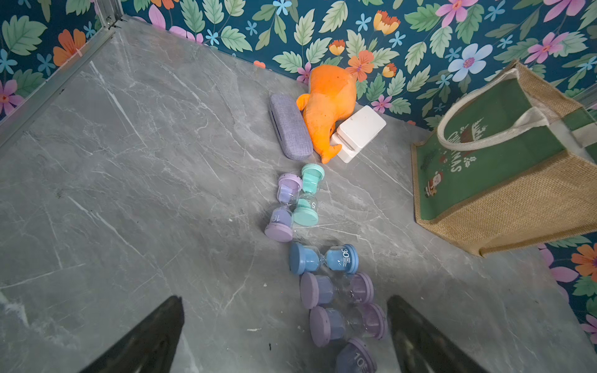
Operator: More than 100 mm wide: is that true of the grey woven-fabric roll at (291, 130)? True or false?
Robot: False
Operator: What's the distance to the grey woven-fabric roll at (291, 130) from the camera position in mm? Digits only.
Robot: 405
